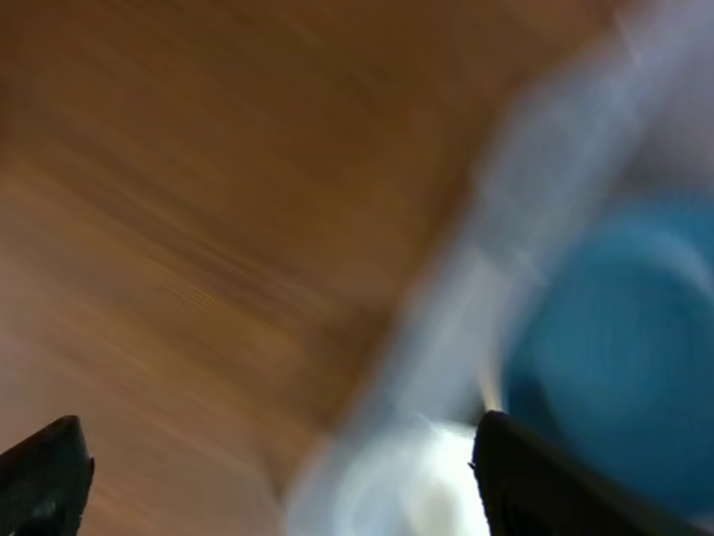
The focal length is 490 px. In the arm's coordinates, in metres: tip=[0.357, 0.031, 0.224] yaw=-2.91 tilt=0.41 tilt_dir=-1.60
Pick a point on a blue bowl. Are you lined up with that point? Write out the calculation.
Blue bowl: pixel (631, 374)
Where the gripper would land: (246, 296)
Offset right in the image ≈ 0.269 m
Offset up in the image ≈ -0.053 m
Image right, in the arm's axes = (cos(yaw), sin(yaw)) = (cos(-2.91), sin(-2.91)) = (-0.973, -0.230)
Image up, in the arm's axes = (-sin(yaw), cos(yaw)) = (0.230, -0.973)
Move = offset right · image right + offset up · image up = 0.269 · (-0.973, -0.230) + (-0.053) · (0.230, -0.973) = (-0.274, -0.010) m
Goal = tip + move = (0.357, 0.031) + (-0.274, -0.010) = (0.083, 0.021) m
Distance to move = √((-0.274)² + (-0.010)²) = 0.274 m
Lined up (within 0.02 m)? 0.274 ≥ 0.02, so no
